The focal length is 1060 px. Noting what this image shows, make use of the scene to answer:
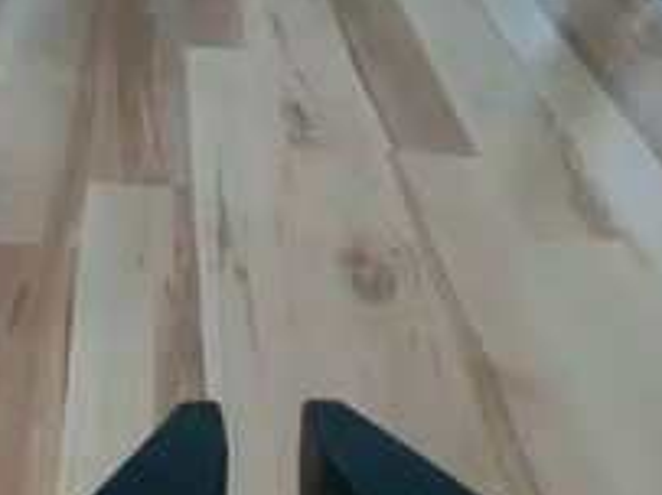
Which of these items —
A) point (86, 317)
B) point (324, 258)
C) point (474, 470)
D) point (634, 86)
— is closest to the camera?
point (474, 470)

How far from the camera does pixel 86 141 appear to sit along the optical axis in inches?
17.98

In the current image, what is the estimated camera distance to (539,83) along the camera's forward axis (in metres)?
0.585

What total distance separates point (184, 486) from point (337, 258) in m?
0.331

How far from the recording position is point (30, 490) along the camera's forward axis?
0.945 ft

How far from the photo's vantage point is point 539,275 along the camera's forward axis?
0.426m

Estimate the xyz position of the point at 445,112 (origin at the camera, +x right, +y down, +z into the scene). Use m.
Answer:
(0.054, -0.067, 0.537)

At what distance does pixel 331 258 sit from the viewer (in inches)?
16.17

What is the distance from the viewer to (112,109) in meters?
0.487

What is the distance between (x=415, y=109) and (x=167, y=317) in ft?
0.713

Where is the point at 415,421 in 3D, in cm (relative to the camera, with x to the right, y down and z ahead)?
(2.6, 5.5, 34.1)

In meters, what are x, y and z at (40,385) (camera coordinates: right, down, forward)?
(-0.092, 0.044, 0.324)

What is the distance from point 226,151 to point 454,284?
12.5 cm

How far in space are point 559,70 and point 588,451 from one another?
30.7 centimetres

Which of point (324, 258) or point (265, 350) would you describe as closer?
point (265, 350)

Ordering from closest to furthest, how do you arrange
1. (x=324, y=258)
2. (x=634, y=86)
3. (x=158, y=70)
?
(x=324, y=258) → (x=158, y=70) → (x=634, y=86)

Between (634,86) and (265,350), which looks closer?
(265,350)

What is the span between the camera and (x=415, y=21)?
0.635 m

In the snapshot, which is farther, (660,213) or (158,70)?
(158,70)

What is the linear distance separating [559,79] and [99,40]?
0.248m

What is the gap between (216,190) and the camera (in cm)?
43.9

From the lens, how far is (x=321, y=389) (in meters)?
0.347

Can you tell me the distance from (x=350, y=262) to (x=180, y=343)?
8.7 cm
